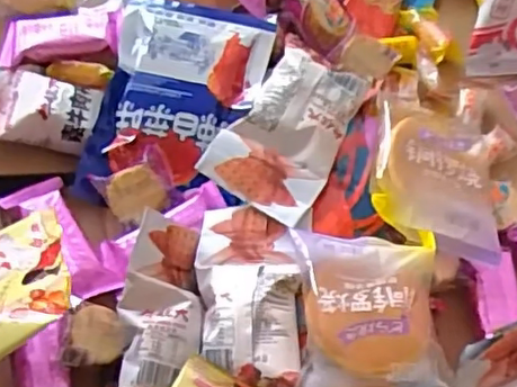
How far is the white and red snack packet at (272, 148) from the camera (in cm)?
45.9
